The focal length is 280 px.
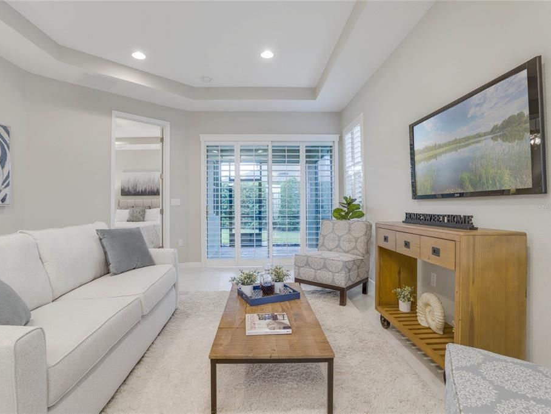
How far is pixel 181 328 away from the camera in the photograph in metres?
2.39

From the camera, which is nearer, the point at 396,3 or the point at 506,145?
the point at 506,145

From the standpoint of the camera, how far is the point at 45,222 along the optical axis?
3.31m

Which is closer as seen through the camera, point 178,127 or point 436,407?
point 436,407

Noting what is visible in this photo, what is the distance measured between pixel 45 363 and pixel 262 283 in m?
1.42

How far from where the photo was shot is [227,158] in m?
4.76

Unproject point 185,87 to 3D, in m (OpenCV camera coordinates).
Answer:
(-1.36, -1.79, 4.07)

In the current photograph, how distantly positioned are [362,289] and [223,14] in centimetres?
335

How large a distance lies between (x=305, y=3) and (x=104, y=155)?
10.4 ft

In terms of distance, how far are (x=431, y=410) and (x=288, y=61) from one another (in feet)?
11.7

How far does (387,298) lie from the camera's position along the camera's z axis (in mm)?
2582

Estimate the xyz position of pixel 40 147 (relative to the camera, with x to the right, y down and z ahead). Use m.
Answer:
(-2.90, -0.73, 3.27)

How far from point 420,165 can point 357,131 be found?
1.77m

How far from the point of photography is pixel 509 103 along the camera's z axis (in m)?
1.60

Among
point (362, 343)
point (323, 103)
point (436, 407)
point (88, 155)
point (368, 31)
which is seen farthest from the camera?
point (323, 103)

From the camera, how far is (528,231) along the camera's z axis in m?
1.57

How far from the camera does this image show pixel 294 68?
366cm

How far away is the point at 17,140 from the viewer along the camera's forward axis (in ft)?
9.98

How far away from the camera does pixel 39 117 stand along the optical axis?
326 cm

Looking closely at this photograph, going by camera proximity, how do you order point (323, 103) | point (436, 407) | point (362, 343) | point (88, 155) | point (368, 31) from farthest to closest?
point (323, 103) > point (88, 155) > point (368, 31) > point (362, 343) > point (436, 407)

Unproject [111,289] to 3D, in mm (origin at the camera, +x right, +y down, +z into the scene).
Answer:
(-1197, 597, 1953)

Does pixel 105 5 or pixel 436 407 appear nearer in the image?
pixel 436 407

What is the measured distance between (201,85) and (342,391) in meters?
4.10
